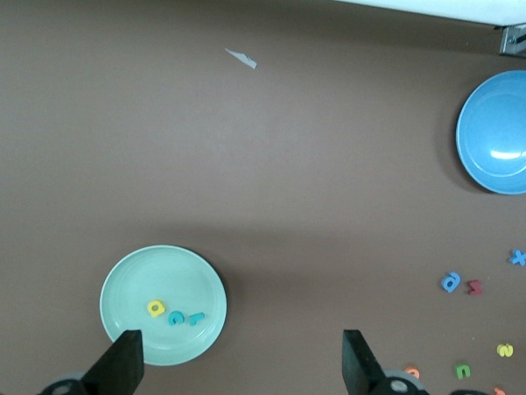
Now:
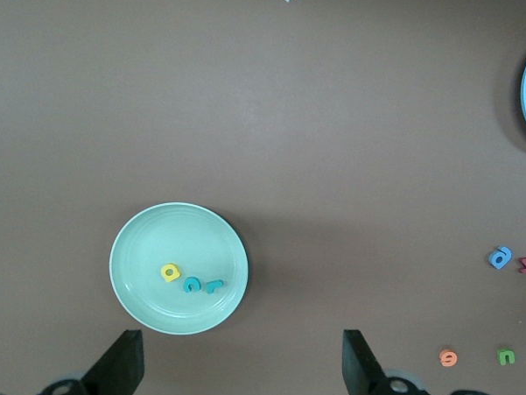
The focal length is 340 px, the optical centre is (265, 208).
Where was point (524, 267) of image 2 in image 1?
[472, 289]
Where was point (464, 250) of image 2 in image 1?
[419, 277]
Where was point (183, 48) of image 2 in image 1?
[163, 109]
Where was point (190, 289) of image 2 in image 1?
[174, 322]
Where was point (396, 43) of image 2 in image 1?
[348, 100]
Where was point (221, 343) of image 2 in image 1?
[205, 371]
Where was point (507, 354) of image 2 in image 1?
[463, 368]
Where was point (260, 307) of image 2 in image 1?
[239, 336]
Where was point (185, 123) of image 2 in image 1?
[167, 174]
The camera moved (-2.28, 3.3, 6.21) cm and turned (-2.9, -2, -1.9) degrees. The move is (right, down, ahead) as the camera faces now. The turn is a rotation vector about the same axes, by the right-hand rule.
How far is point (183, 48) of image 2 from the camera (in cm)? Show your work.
Match in image 1: (163, 109)
Lens distortion: small
With the camera's turn undone = (163, 109) rotated by (2.9, 2, 1.9) degrees = (178, 88)
Shift in y = 88 - 48 = 40 px
Pixels from centre = 88 - 208 = -120 px
Depth = (focal length * move down - pixels from centre * move ahead) / shift = (340 * 3.3 - (-120) * 6.21) / 40 = (1122 - (-745.2)) / 40 = 1867.2 / 40 = 46.7 cm
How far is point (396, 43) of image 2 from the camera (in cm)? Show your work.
Match in image 1: (348, 100)
Lens distortion: small
With the camera's turn undone = (348, 100) rotated by (2.9, 2, 1.9) degrees = (366, 83)
Shift in y = 83 - 43 = 40 px
Pixels from centre = 83 - 208 = -125 px
Depth = (focal length * move down - pixels from centre * move ahead) / shift = (340 * 3.3 - (-125) * 6.21) / 40 = (1122 - (-776.25)) / 40 = 1898.25 / 40 = 47.5 cm
